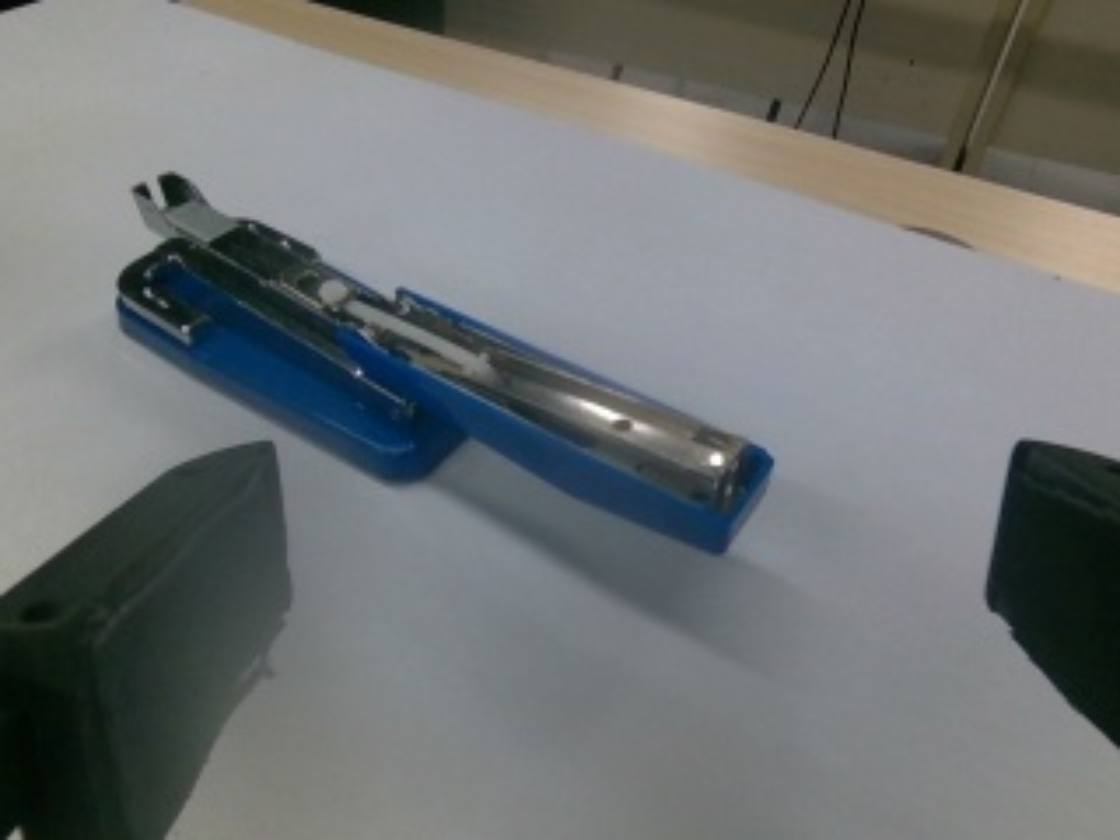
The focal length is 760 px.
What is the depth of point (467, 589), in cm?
18.0
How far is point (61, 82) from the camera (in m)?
0.39
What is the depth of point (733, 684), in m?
0.16
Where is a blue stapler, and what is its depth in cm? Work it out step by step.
Position in the image: (393, 376)
Edges: (384, 478), (460, 316)
Size in pixels = sqrt((460 - 384)^2 + (478 - 316)^2) = 179 px
Real size: about 4.7 cm
Distance = focal length * real size / size in pixels = 760 * 4.7 / 179 = 20.0 cm
